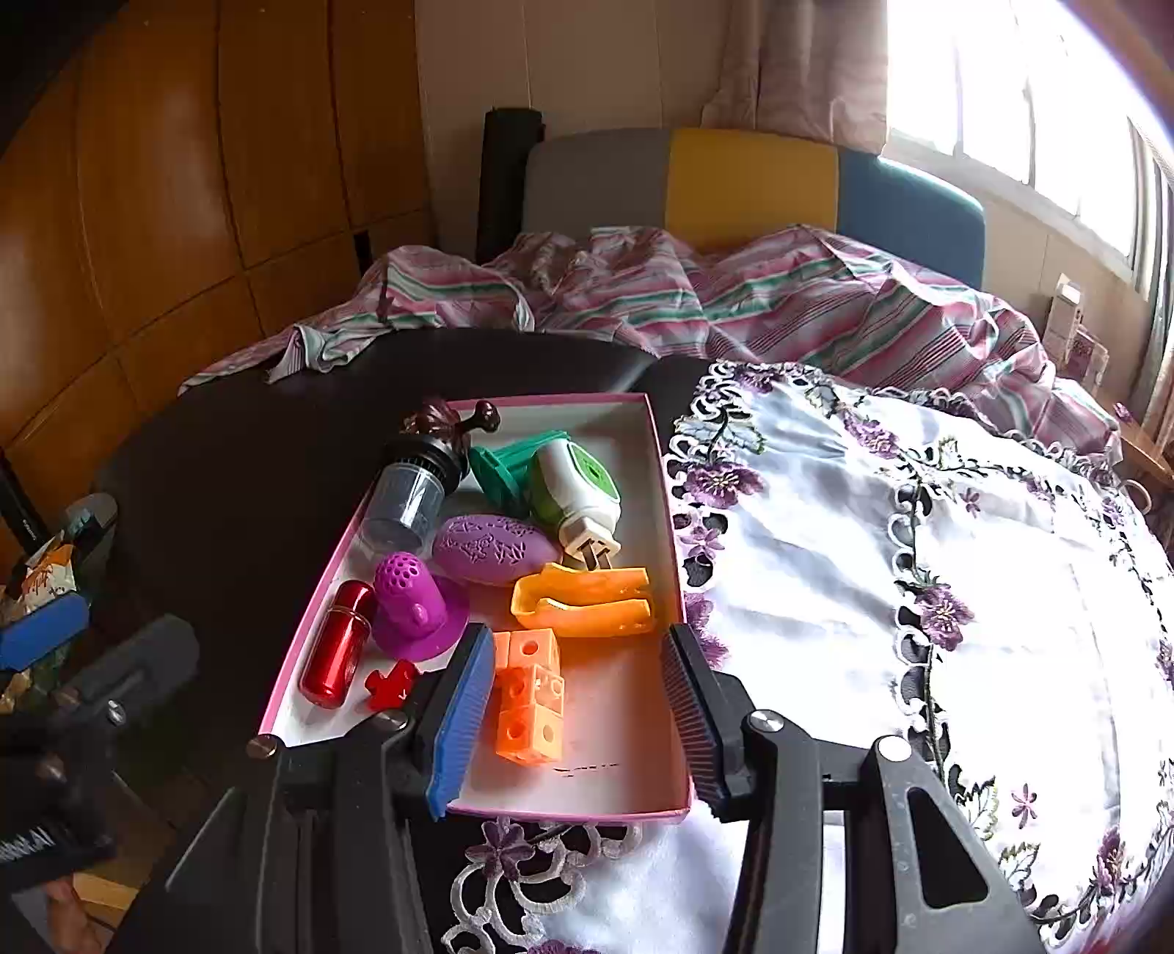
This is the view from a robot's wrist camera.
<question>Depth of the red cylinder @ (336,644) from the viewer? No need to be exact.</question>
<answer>I'd estimate 20 cm.</answer>
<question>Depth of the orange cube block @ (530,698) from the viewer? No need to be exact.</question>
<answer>I'd estimate 17 cm.</answer>
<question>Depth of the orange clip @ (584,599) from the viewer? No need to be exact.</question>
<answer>I'd estimate 22 cm.</answer>
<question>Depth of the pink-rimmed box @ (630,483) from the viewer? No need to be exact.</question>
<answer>I'd estimate 31 cm.</answer>
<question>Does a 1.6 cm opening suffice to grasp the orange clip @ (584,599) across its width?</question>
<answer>No.</answer>
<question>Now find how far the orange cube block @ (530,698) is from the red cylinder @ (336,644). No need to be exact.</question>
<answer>It comes to 11 cm.</answer>
